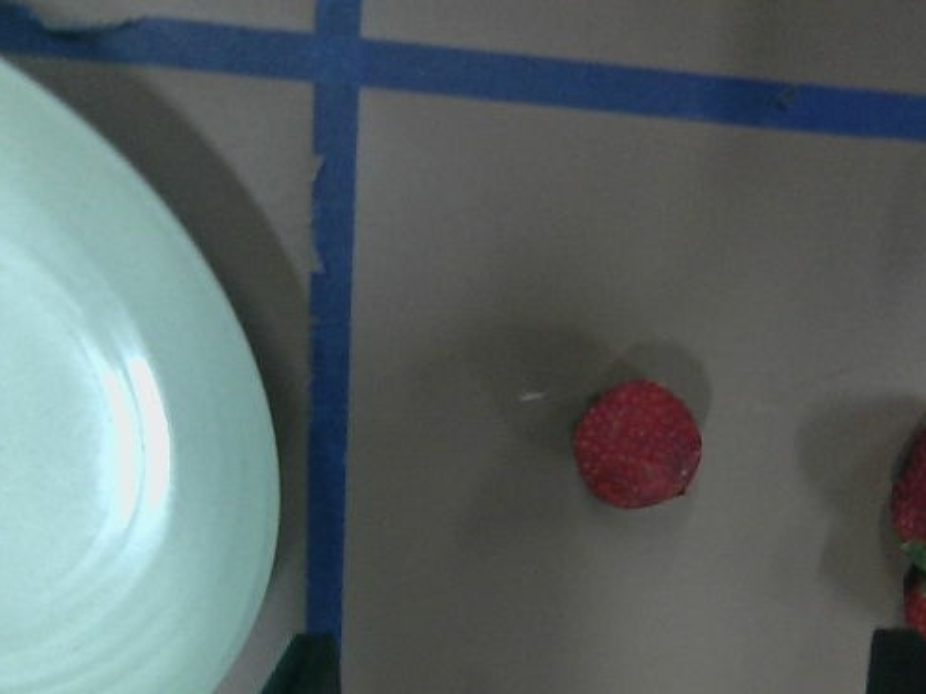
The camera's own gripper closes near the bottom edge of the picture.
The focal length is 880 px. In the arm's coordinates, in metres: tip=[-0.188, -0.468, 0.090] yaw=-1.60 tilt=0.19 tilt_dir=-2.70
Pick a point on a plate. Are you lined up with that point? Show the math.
Plate: pixel (100, 470)
Going straight down, the gripper lands at: (561, 488)
Offset right in the picture ≈ -0.112 m
Offset up in the picture ≈ 0.014 m
Picture right, in the arm's axes = (cos(yaw), sin(yaw)) = (cos(-1.60), sin(-1.60)) = (-0.029, -1.000)
Picture up, in the arm's axes = (-sin(yaw), cos(yaw)) = (1.000, -0.029)
Move = offset right * picture right + offset up * picture up = -0.112 * (-0.029, -1.000) + 0.014 * (1.000, -0.029) = (0.017, 0.112) m
Target = tip + move = (-0.188, -0.468) + (0.017, 0.112) = (-0.171, -0.356) m
Length of the move = sqrt(0.017^2 + 0.112^2) = 0.113 m
Lined up (within 0.02 m)? 0.113 >= 0.02, so no
